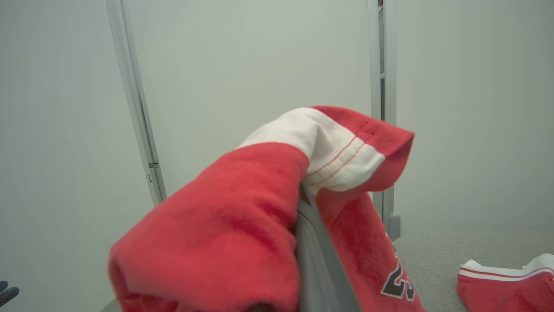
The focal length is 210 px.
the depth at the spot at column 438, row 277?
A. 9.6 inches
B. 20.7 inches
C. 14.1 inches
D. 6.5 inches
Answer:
C. 14.1 inches
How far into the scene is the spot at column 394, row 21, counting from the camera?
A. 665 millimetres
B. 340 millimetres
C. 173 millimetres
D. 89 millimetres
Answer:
A. 665 millimetres
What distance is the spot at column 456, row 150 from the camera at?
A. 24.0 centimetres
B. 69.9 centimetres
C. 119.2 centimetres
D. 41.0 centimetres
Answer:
B. 69.9 centimetres
